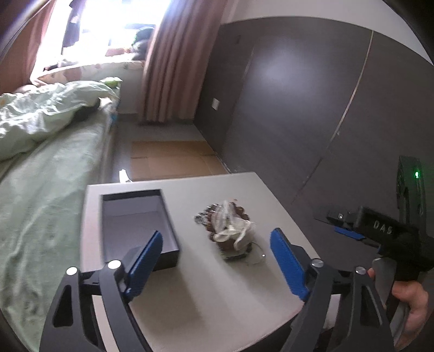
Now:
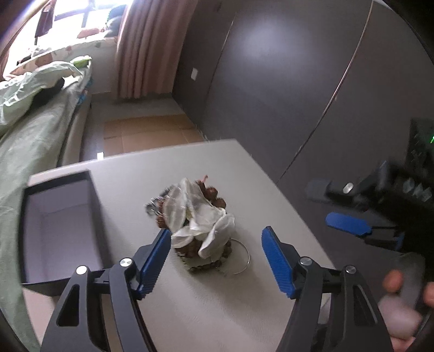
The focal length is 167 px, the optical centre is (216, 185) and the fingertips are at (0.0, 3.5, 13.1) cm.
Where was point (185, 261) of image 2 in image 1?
[222, 253]
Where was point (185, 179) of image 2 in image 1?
[226, 201]
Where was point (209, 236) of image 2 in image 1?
[240, 235]
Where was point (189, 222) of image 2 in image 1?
[227, 227]
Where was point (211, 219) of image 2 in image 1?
[242, 225]
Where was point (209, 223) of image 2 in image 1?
[240, 228]
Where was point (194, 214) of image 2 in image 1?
[232, 222]
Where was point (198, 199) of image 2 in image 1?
[232, 213]
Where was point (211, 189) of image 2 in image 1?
[240, 208]
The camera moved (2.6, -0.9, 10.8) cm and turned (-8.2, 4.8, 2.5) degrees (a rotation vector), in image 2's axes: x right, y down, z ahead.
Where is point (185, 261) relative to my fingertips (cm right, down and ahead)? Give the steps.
Match in image 1: (222, 253)
Lens distortion: small
Corrected for the turn = (222, 253) rotated by (8.2, -4.8, -2.5) degrees = (210, 226)
Shift in y = 226 - 261 = -35 px
Pixels from centre = 226 - 185 = 41 px
Depth = (focal length × move down - pixels from centre × move ahead) / shift = (167 × (-0.9) - 41 × 10.8) / (-35) = (-150.3 - 442.8) / (-35) = -593.1 / (-35) = 16.9 cm
Right of the camera ≈ -3.4 cm
Down from the camera ≈ 8.5 cm
Offset = (right, down, depth) - fingertips = (-3.4, 8.5, 16.9) - (0.0, 3.5, 13.1) = (-3.4, 5.0, 3.8) cm
If I closed now, would that point be between the fingertips? no
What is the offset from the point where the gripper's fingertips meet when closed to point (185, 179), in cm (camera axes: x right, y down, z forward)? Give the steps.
Match in image 1: (226, 201)
Lens distortion: small
Corrected for the turn = (226, 201) rotated by (8.2, -4.8, -2.5) degrees = (212, 177)
Shift in x = 212 - 185 = 27 px
Pixels from centre = 212 - 216 = -4 px
Depth = (focal length × move right - pixels from centre × move ahead) / shift = (167 × 2.6 - (-4) × 10.8) / 27 = (434.2 - (-43.2)) / 27 = 477.4 / 27 = 17.7 cm
Right of the camera = (x - centre x) × depth / focal length = (185 - 216) × 17.7 / 167 = -3.3 cm
Down from the camera = (y - centre y) × depth / focal length = (179 - 185) × 17.7 / 167 = -0.6 cm
Offset = (right, down, depth) - fingertips = (-3.3, -0.6, 17.7) - (0.0, 3.5, 13.1) = (-3.3, -4.1, 4.6) cm
If I closed now, would that point be between the fingertips? no
